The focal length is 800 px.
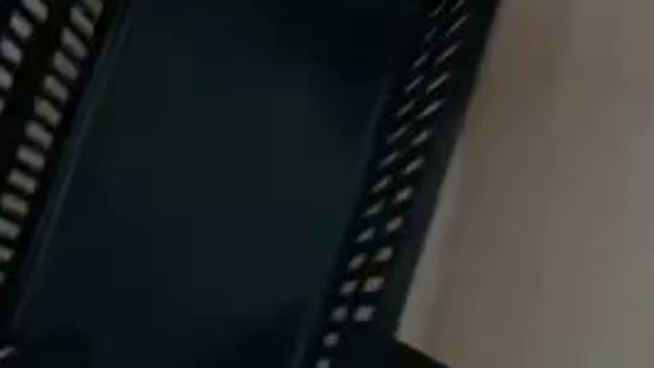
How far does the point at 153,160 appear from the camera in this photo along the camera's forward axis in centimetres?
22.1

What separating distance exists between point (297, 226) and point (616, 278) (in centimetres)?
8.1

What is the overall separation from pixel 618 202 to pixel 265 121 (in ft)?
0.307

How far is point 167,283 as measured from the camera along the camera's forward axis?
214 mm

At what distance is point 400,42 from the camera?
230 mm

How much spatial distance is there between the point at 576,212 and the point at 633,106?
32mm

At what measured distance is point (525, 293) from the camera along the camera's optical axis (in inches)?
8.60

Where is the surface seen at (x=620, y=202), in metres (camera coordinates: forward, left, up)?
(0.224, -0.074, -0.005)

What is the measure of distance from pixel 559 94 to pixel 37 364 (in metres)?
0.178

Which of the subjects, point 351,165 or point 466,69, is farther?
point 351,165

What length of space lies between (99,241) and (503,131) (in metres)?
0.114

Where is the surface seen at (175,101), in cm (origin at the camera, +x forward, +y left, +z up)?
(22.5, 4.4, 2.3)

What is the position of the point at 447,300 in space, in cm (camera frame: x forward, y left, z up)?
(21.7, -3.0, -3.1)

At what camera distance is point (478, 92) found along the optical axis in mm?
229

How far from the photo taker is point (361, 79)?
0.228m

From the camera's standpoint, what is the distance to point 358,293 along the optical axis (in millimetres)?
202

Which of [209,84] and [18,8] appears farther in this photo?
[209,84]

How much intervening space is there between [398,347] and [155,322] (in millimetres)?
126

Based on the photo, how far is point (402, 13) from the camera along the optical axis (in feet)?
0.760

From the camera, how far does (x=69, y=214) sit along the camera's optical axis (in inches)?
8.55
